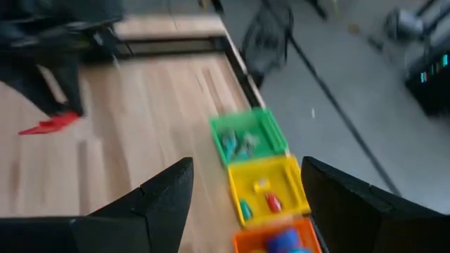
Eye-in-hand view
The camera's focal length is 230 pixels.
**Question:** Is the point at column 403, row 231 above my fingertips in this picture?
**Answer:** No.

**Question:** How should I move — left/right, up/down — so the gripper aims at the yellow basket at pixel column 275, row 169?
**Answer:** Right by 9.4 centimetres; down by 21.7 centimetres.

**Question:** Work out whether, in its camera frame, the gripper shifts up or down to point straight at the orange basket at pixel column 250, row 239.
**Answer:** Down.

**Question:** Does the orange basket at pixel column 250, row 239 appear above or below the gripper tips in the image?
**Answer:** Below.

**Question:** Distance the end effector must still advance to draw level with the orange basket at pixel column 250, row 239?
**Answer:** Around 21.6 centimetres.

